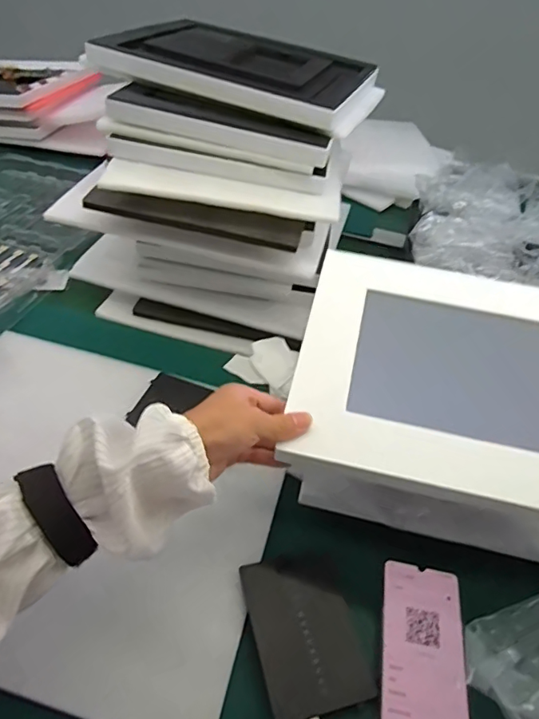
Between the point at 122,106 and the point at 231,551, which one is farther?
the point at 122,106

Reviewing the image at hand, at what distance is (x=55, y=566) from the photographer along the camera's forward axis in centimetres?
31.1

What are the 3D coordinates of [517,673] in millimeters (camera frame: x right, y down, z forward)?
(194, 247, 379)

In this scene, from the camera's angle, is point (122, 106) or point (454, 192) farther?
point (454, 192)

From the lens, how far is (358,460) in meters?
0.386

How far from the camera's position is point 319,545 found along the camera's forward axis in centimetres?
44.6

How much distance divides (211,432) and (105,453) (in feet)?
0.249

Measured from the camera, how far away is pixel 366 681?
37.4cm

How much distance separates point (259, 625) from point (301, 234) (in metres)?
0.417

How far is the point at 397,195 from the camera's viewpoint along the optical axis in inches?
39.08

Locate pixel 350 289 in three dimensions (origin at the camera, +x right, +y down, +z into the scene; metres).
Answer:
(0.081, -0.070, 0.498)

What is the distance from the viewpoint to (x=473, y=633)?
15.81 inches

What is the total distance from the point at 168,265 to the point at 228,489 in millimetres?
325

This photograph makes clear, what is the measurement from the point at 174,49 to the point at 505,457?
60.7 cm

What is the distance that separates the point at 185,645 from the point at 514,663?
26.2cm

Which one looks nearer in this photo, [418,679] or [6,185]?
[418,679]

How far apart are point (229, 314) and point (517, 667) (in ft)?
1.583

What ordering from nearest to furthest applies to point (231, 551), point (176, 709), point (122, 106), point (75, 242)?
point (176, 709), point (231, 551), point (122, 106), point (75, 242)

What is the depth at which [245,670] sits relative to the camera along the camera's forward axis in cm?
37.3

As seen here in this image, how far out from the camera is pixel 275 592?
411 mm

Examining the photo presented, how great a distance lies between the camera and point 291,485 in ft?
1.581

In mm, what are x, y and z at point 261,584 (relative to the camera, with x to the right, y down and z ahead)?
(-7, 192, 413)

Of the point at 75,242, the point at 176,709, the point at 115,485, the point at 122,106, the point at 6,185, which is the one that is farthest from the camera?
the point at 6,185
